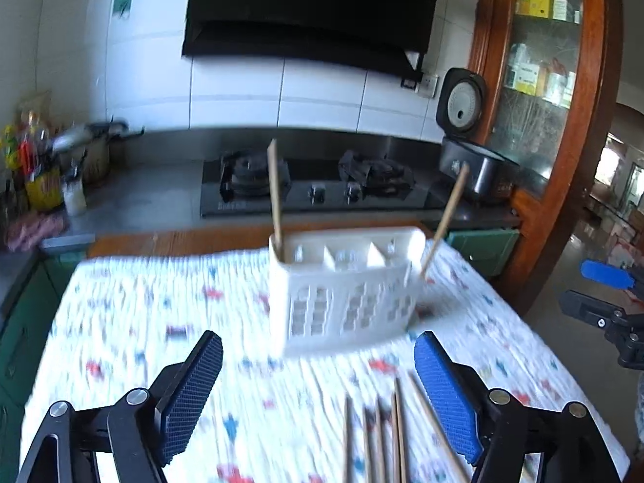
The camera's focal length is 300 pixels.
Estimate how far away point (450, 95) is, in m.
0.99
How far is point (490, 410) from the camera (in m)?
0.07
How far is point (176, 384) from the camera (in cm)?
7.6
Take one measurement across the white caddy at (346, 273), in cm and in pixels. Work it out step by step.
Physical size ≈ 15.9 cm
Edges: (344, 228), (351, 351)
Apparent size = sqrt((351 - 344)^2 + (351 - 228)^2) = 123 px
